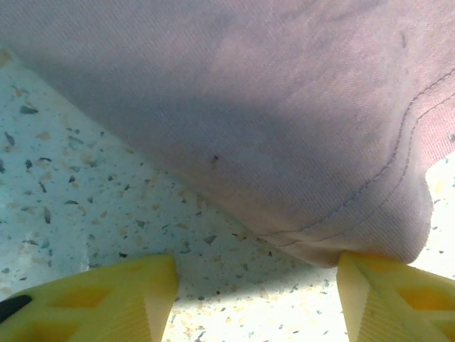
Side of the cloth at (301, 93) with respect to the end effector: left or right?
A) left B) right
B
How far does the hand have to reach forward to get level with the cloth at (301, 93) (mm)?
11 mm
